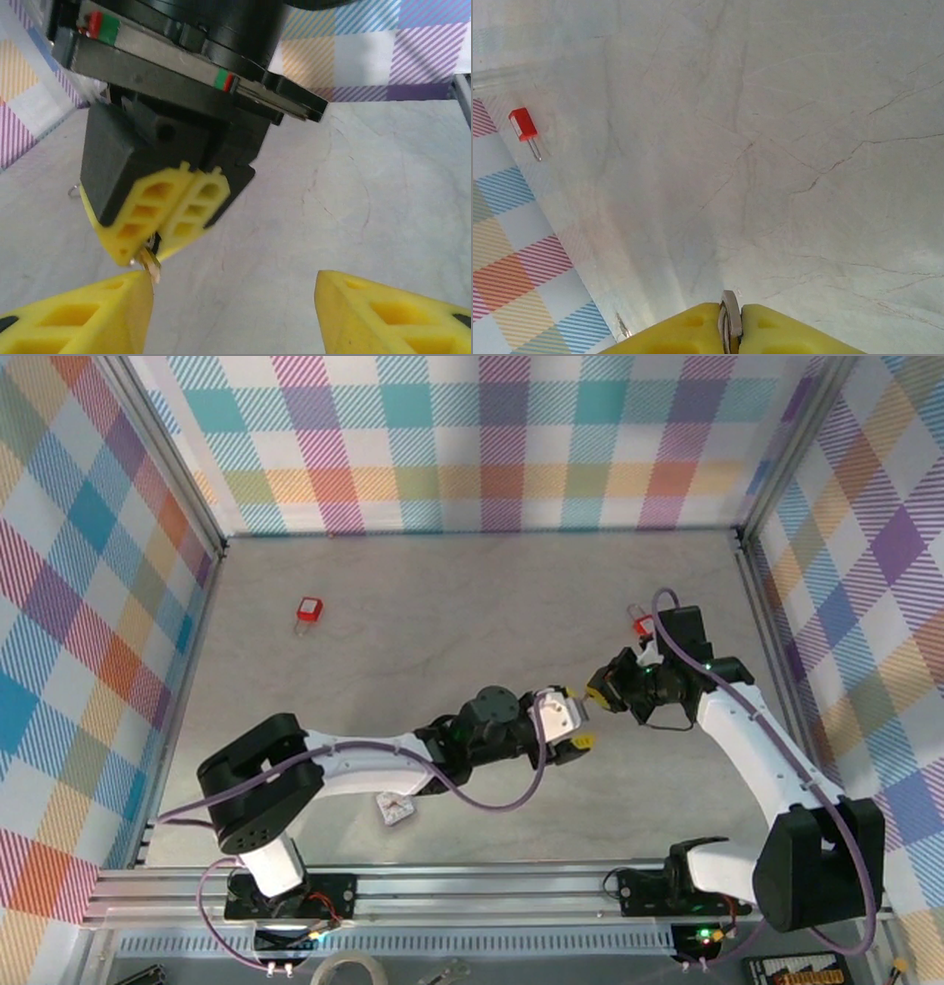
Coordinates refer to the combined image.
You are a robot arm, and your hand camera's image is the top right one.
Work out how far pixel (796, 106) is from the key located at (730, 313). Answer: 16.2 cm
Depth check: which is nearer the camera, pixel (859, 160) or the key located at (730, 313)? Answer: The key located at (730, 313)
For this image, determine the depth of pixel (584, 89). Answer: 40.7 cm
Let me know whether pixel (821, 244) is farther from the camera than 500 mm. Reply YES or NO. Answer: NO
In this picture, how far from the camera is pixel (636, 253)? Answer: 48.2 cm
